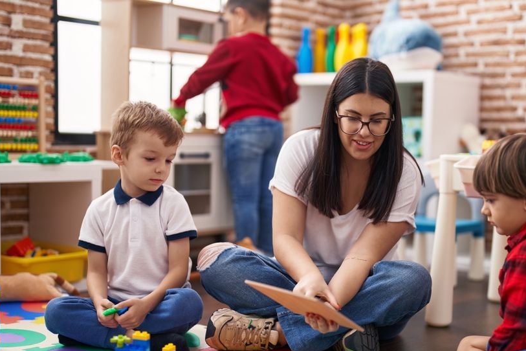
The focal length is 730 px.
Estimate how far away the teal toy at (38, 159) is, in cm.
284.2
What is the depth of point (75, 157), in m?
3.02
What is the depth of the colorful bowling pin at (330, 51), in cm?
429.7
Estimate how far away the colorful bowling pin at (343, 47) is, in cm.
421.9
